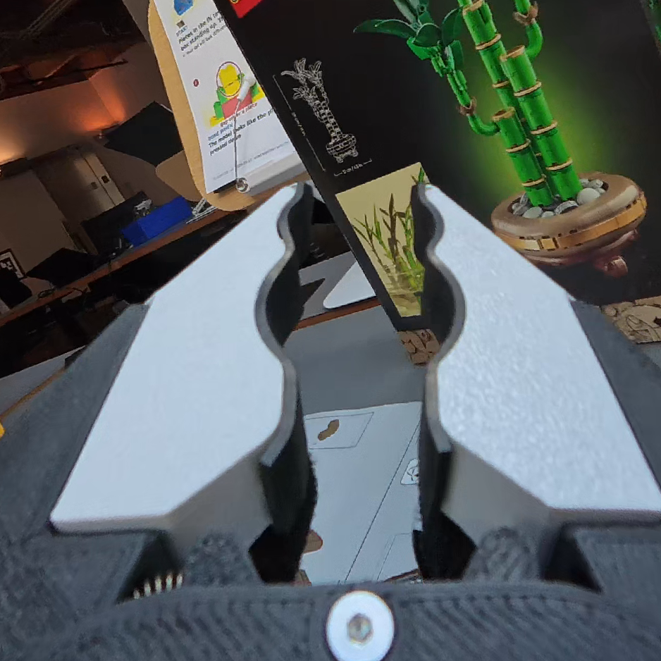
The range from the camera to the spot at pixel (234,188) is 49.7 centimetres.
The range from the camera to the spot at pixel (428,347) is 34.2 centimetres.
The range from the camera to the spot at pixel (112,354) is 8.8 centimetres.
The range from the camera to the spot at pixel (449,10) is 21.6 centimetres.
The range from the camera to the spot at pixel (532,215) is 25.0 centimetres.
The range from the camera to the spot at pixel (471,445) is 7.3 centimetres.
